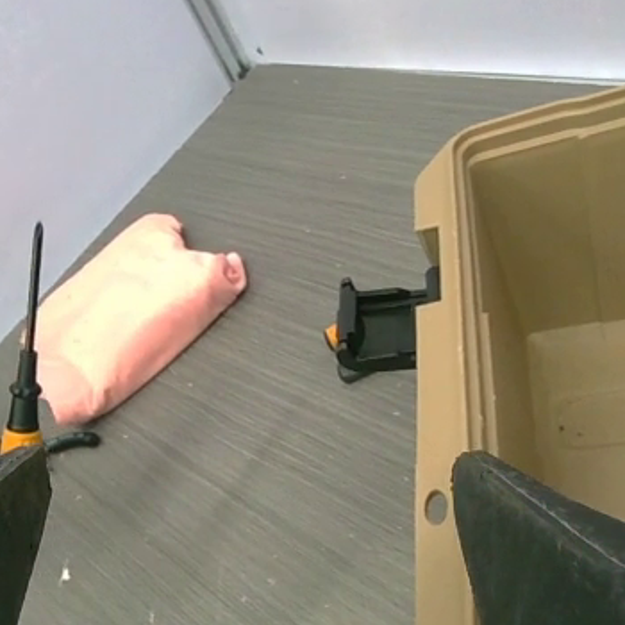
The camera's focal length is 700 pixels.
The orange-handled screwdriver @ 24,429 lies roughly 23.7 cm from the fingertips.
